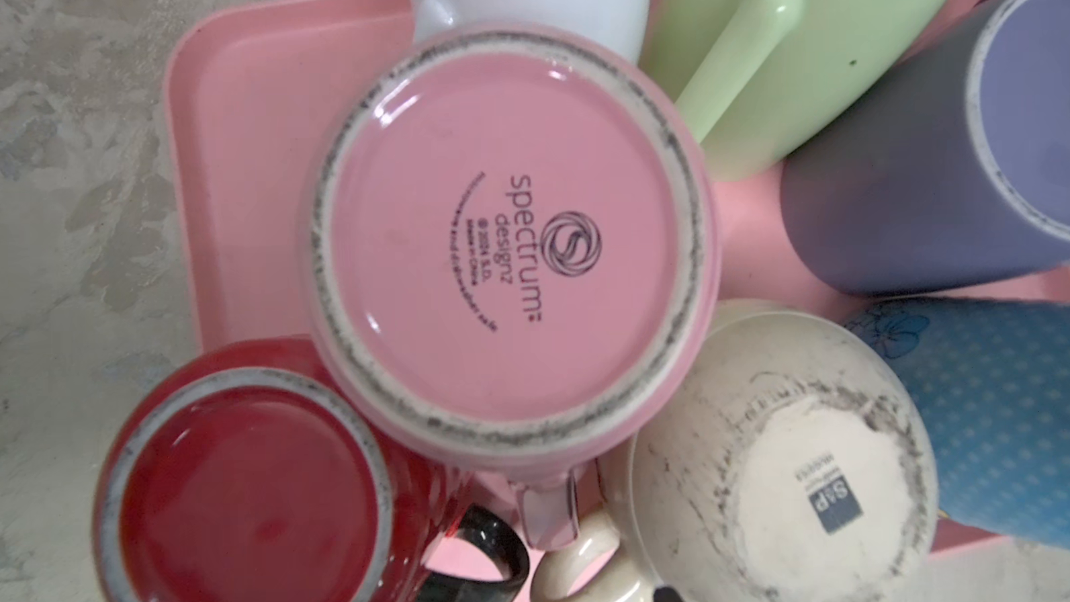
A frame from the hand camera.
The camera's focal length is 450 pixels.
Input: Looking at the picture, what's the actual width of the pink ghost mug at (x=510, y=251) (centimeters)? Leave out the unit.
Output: 7.8
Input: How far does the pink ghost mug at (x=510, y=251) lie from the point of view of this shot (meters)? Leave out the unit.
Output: 0.089
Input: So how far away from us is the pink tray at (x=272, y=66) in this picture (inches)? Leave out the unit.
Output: 7.9
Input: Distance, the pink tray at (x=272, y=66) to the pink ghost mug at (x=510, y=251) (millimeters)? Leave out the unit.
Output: 187
